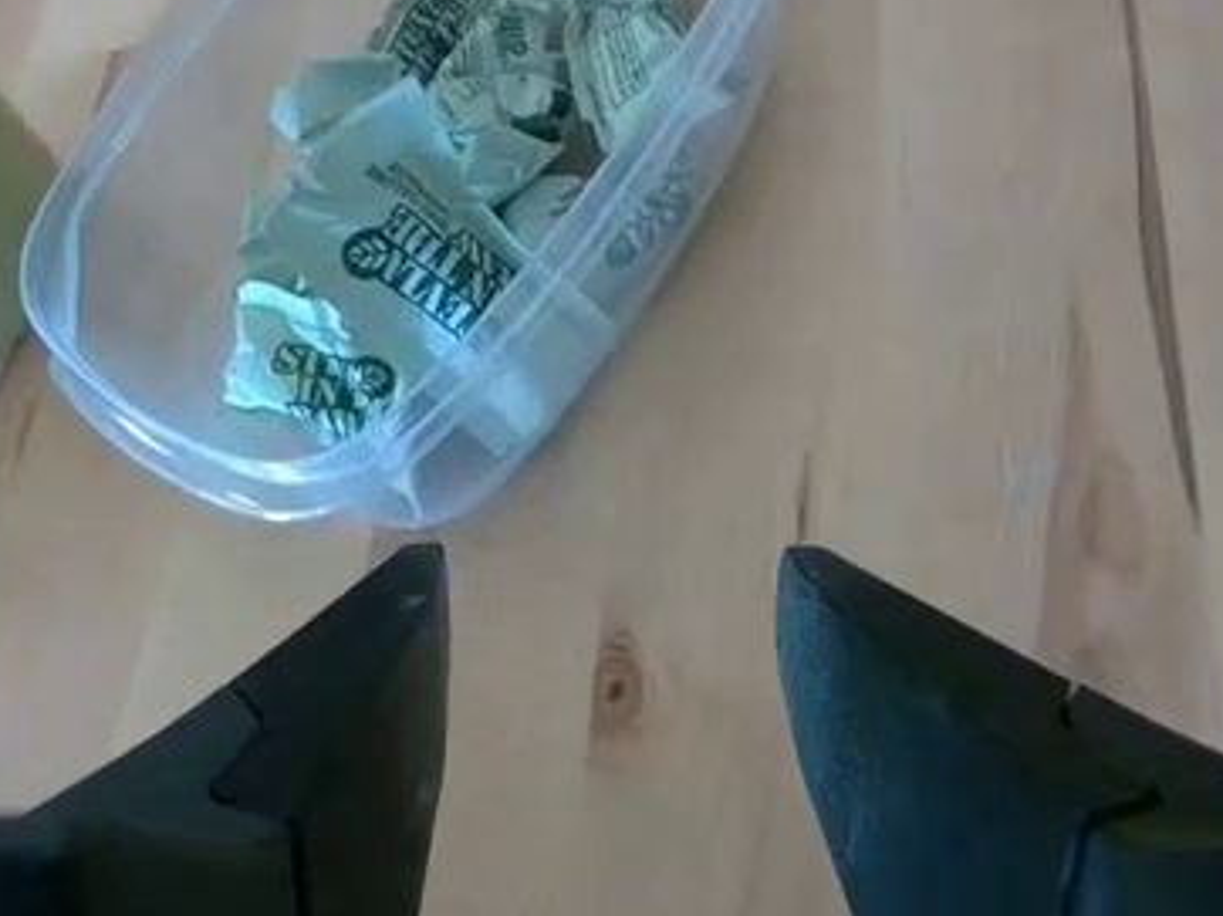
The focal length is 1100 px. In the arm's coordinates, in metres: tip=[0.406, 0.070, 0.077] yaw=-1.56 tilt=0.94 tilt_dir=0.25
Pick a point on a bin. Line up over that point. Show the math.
Bin: pixel (444, 157)
Where the gripper would land: (720, 751)
Gap right in the picture ≈ -0.028 m
Gap up in the picture ≈ 0.083 m
Picture right, in the arm's axes = (cos(yaw), sin(yaw)) = (cos(-1.56), sin(-1.56)) = (0.011, -1.000)
Picture up, in the arm's axes = (-sin(yaw), cos(yaw)) = (1.000, 0.011)
Move = gap right · picture right + gap up · picture up = -0.028 · (0.011, -1.000) + 0.083 · (1.000, 0.011) = (0.083, 0.029) m
New position = tip + move = (0.406, 0.070) + (0.083, 0.029) = (0.489, 0.099) m
Distance to move = √(0.083² + 0.029²) = 0.088 m
Lined up to begin with (within 0.02 m)? 0.088 ≥ 0.02, so no
